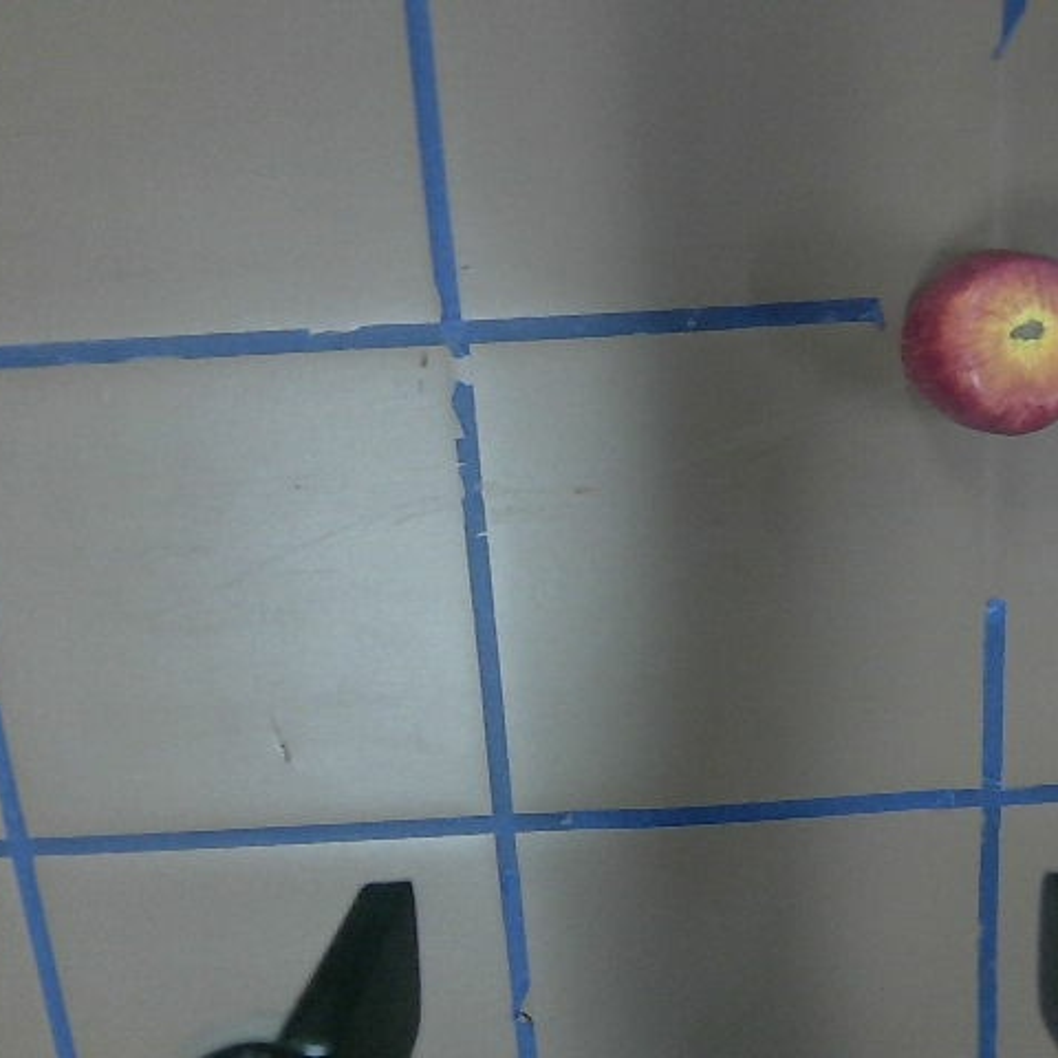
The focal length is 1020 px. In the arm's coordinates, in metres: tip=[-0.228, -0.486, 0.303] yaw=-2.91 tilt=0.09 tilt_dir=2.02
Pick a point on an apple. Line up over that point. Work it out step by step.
Apple: pixel (1006, 331)
Where the gripper would land: (661, 523)
Error right in the picture ≈ 0.130 m
Error up in the picture ≈ 0.083 m
Picture right, in the arm's axes = (cos(yaw), sin(yaw)) = (cos(-2.91), sin(-2.91)) = (-0.973, -0.230)
Picture up, in the arm's axes = (-sin(yaw), cos(yaw)) = (0.230, -0.973)
Move = error right * picture right + error up * picture up = 0.130 * (-0.973, -0.230) + 0.083 * (0.230, -0.973) = (-0.107, -0.111) m
Target = tip + move = (-0.228, -0.486) + (-0.107, -0.111) = (-0.335, -0.597) m
Distance to move = sqrt((-0.107)^2 + (-0.111)^2) = 0.154 m
Lined up to begin with (within 0.02 m)? 0.154 >= 0.02, so no
